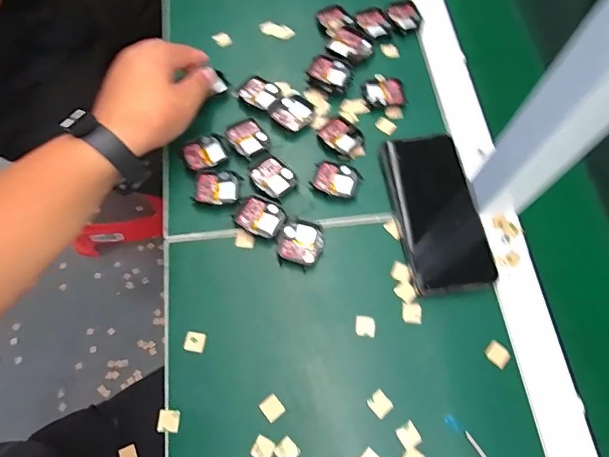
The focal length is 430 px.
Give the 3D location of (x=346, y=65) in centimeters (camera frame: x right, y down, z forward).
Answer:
(4.7, -18.1, 48.0)

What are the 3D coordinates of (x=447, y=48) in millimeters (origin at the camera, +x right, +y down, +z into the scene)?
(172, -216, 518)

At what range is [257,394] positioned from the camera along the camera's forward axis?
349 mm

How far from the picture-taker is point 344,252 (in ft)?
1.32

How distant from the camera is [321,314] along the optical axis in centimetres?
37.8

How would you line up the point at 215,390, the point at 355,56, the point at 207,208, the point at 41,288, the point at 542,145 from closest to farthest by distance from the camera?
the point at 542,145 < the point at 215,390 < the point at 207,208 < the point at 355,56 < the point at 41,288

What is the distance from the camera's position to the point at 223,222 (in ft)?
1.35

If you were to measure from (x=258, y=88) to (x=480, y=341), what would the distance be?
0.34 metres

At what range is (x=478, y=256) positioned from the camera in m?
0.54

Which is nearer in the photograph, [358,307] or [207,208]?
[358,307]

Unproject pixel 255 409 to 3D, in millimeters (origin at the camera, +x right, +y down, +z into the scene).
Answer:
(-40, 148, 344)

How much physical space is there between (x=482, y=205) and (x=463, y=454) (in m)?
0.22

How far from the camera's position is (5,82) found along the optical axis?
618 millimetres

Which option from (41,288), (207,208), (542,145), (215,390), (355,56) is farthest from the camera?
(41,288)

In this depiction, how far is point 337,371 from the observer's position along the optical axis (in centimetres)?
35.7

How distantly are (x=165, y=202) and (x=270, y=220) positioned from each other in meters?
0.10

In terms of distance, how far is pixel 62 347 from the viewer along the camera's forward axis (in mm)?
1062

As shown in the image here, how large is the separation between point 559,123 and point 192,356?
33.3 cm

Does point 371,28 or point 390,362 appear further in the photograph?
point 371,28

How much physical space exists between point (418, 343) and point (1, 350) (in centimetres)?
110.4

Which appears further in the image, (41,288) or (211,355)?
(41,288)

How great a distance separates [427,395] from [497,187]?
0.623 feet

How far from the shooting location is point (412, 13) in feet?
1.74
